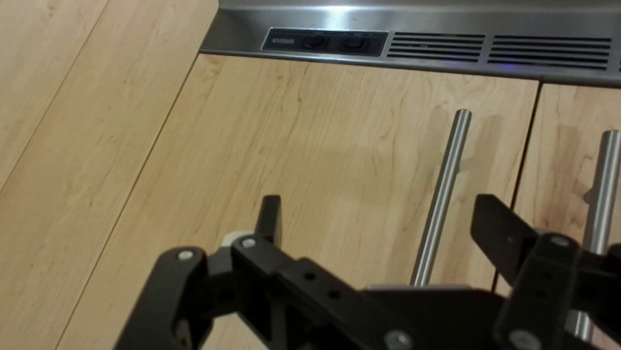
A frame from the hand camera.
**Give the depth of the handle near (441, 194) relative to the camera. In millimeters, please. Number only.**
259

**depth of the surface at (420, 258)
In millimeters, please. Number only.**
252

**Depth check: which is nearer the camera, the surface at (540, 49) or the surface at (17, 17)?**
surface at (540, 49)

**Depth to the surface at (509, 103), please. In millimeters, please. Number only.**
296

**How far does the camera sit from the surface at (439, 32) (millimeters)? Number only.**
340

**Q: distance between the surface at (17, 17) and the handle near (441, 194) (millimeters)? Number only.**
894

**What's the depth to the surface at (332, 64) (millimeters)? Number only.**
377

